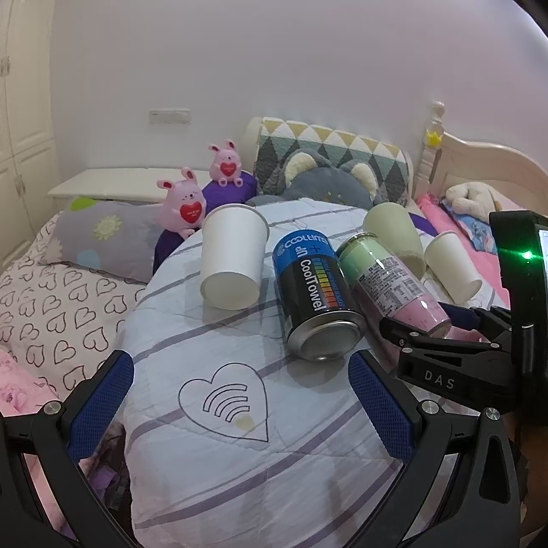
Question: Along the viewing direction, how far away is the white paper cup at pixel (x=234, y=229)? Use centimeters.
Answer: 24.0

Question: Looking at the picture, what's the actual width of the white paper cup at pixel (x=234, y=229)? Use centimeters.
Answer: 5.5

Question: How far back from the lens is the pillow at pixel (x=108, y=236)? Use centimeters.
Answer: 88.8

